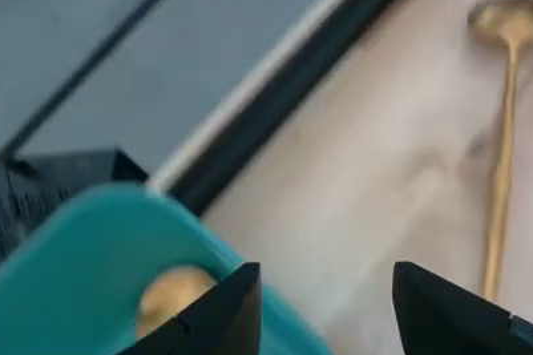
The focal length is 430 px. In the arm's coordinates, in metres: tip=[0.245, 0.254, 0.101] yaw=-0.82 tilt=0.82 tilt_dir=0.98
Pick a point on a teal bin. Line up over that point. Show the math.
Teal bin: at (59, 302)
Spot straight below the gripper: (363, 342)
Gap right in the image: about -0.128 m
Gap up in the image: about 0.013 m
Image right, in the arm's axes = (cos(yaw), sin(yaw)) = (cos(-0.82), sin(-0.82)) = (0.682, -0.731)
Image up, in the arm's axes = (-sin(yaw), cos(yaw)) = (0.731, 0.682)
Move = gap right * image right + gap up * image up = -0.128 * (0.682, -0.731) + 0.013 * (0.731, 0.682) = (-0.078, 0.102) m
Goal = tip + move = (0.245, 0.254) + (-0.078, 0.102) = (0.167, 0.356) m
Distance to move = sqrt((-0.078)^2 + 0.102^2) = 0.128 m
Lined up to begin with (within 0.02 m)? 0.128 >= 0.02, so no
